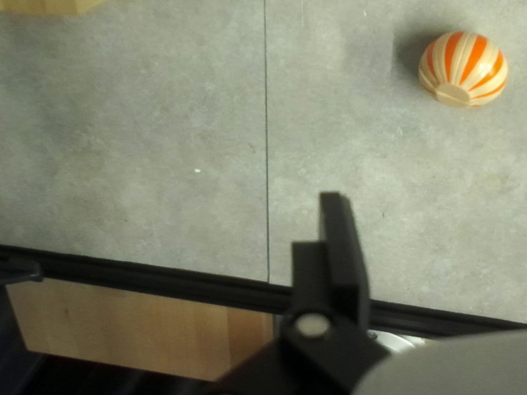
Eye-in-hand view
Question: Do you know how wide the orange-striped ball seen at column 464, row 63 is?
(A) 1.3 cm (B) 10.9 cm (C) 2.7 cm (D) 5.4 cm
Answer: (D) 5.4 cm

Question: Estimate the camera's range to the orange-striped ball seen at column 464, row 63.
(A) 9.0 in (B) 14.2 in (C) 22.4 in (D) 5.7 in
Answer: (B) 14.2 in

